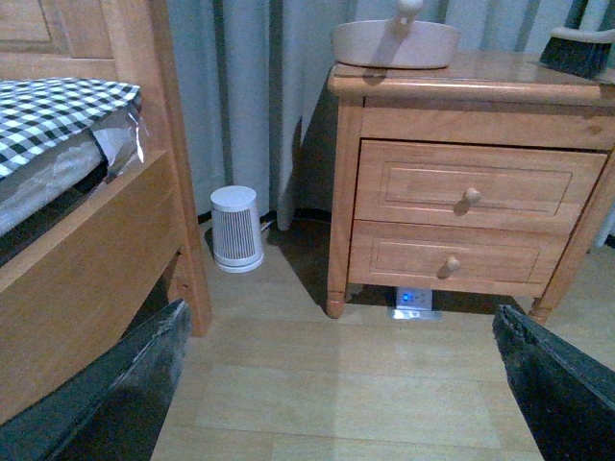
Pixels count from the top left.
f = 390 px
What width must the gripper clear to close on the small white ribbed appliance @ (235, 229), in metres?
0.119

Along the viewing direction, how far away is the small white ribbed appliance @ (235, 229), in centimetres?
91.9

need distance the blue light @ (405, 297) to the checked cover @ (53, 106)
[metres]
0.741

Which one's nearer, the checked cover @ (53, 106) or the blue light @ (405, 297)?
checked cover

